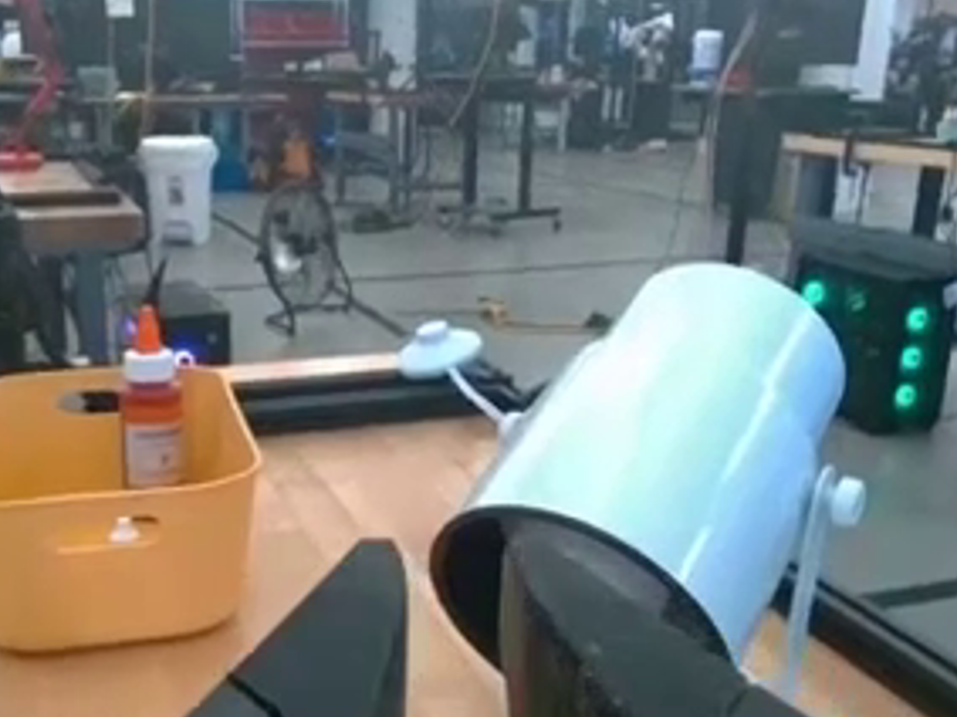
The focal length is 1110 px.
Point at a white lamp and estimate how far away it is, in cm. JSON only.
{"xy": [657, 458], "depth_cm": 34.9}
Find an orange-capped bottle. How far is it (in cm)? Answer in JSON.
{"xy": [147, 360], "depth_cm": 57.7}
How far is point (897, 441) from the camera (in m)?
3.005
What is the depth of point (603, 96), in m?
4.549
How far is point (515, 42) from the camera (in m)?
4.520
